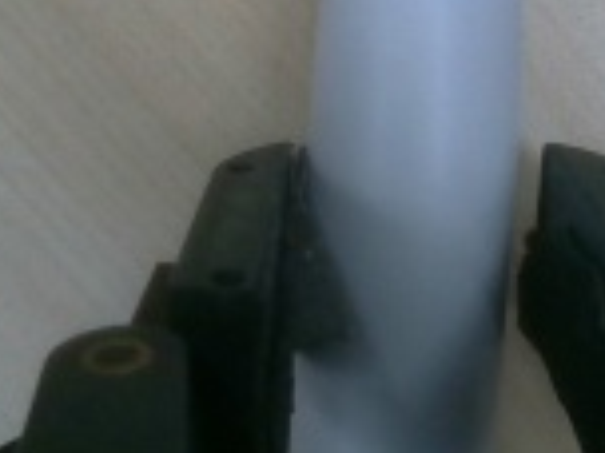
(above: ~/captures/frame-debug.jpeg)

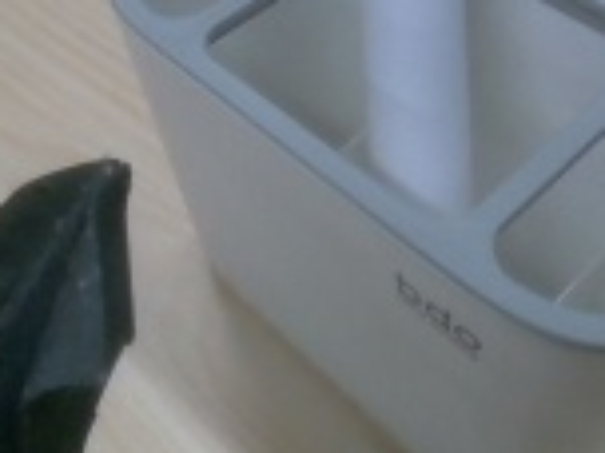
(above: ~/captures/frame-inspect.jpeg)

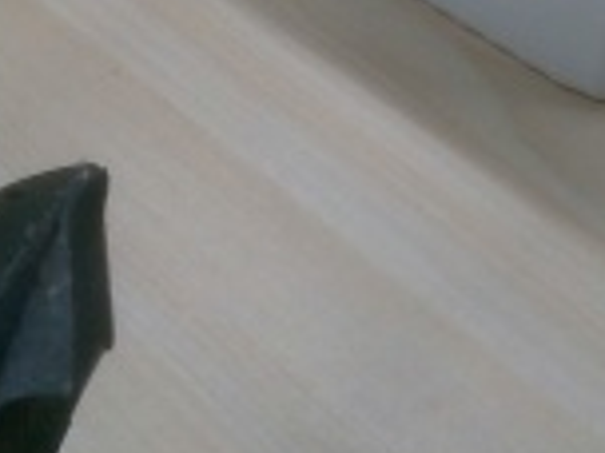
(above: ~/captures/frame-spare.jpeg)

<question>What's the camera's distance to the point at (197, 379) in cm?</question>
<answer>19.6cm</answer>
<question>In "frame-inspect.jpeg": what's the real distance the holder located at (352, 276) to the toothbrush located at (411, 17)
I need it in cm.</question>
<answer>6.0cm</answer>
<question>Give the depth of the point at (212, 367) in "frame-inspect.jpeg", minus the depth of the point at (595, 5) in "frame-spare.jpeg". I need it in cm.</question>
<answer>6.7cm</answer>
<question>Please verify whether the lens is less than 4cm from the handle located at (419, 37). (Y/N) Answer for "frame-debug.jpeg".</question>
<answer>N</answer>
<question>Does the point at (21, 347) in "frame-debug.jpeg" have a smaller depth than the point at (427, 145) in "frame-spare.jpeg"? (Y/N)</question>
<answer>Y</answer>
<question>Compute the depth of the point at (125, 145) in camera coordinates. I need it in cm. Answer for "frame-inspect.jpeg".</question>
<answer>31.7cm</answer>
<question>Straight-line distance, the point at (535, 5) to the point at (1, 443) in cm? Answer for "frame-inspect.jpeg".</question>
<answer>15.8cm</answer>
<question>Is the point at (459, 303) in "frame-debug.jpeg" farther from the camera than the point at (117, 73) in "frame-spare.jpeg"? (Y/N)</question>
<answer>N</answer>
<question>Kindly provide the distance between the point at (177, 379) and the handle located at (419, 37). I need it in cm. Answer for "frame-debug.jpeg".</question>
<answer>3.9cm</answer>
